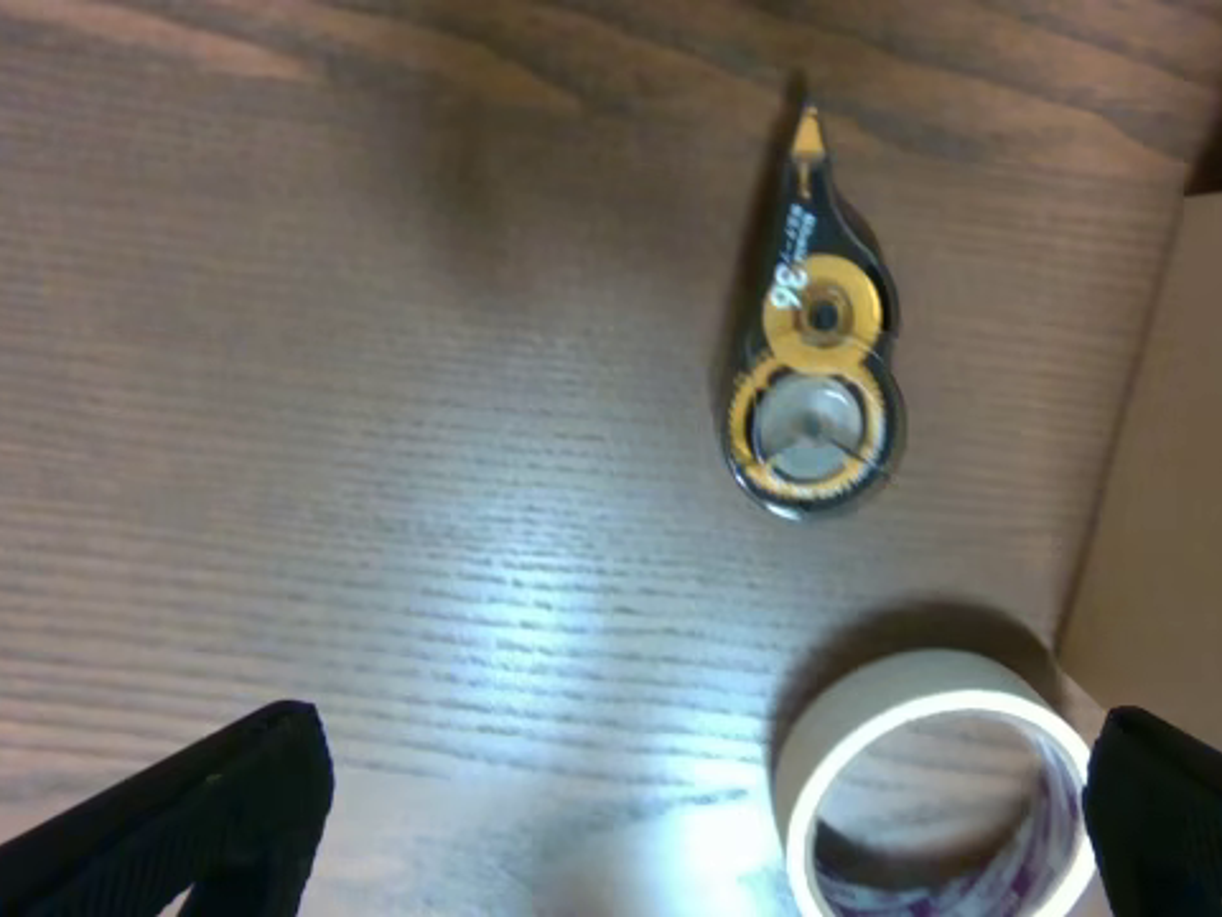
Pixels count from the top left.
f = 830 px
I'm curious how wide the black-and-yellow correction tape dispenser seen at x=815, y=411 is. Answer in centimeters.
3.6cm
Give me a length estimate for the black-and-yellow correction tape dispenser seen at x=815, y=411. Answer in centimeters.
9.9cm
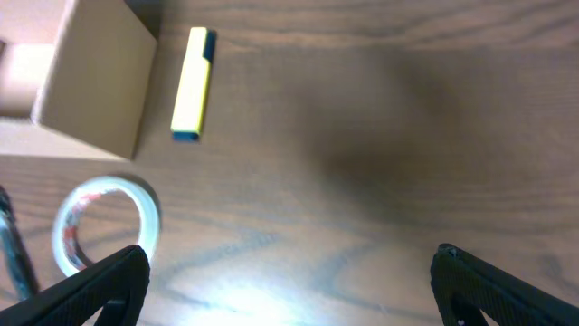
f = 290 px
I'm curious how wide the yellow highlighter seen at x=194, y=82 is. Answer in centimeters.
2.6cm
Give me a length estimate for the yellow highlighter seen at x=194, y=82. Answer in centimeters.
11.3cm
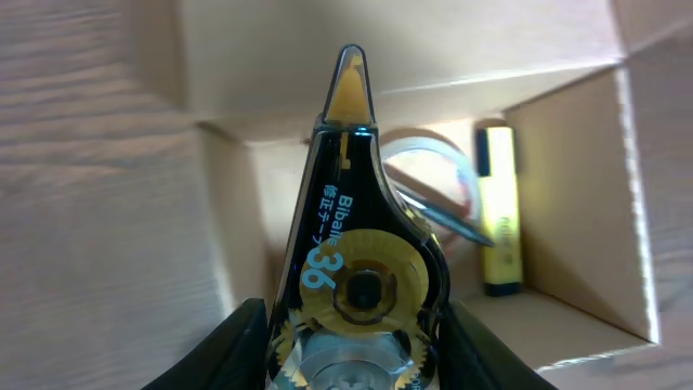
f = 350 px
I'm curious how wide the highlighter seen at x=501, y=256 is. Answer in centimeters.
2.5cm
Give me a length estimate for the highlighter seen at x=501, y=256. Answer in centimeters.
11.6cm
